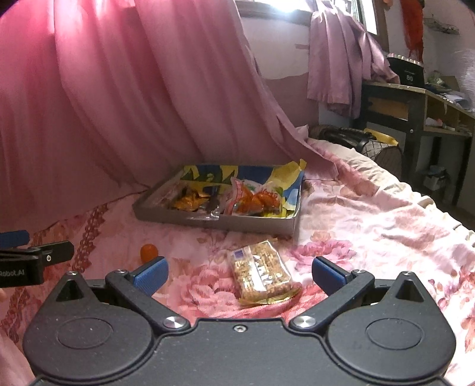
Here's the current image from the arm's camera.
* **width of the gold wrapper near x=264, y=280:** 3 in
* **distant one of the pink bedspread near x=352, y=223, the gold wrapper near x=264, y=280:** The pink bedspread
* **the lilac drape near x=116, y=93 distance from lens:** 20 in
